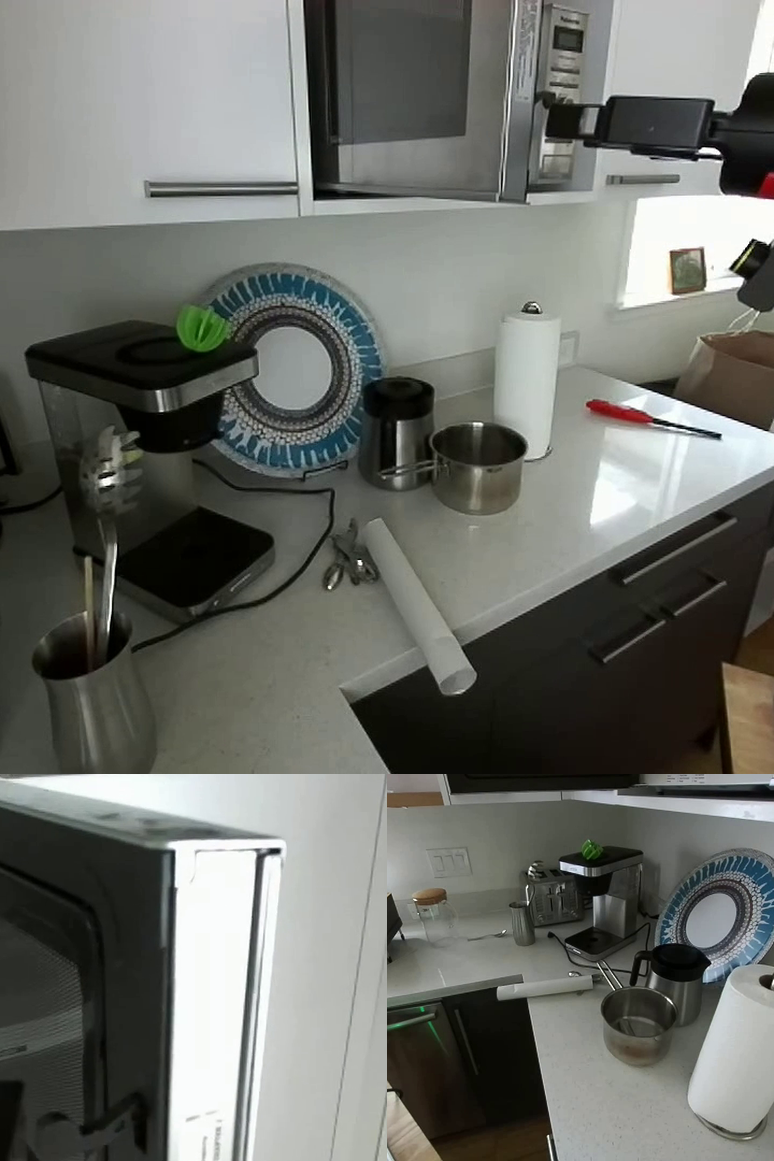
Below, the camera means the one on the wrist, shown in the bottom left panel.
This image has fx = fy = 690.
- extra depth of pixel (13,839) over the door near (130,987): 0.051 m
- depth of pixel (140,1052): 0.200 m
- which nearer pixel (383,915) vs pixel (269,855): pixel (269,855)
